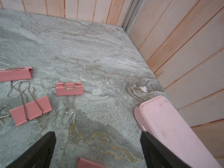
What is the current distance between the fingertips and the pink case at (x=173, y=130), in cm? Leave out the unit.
15.8

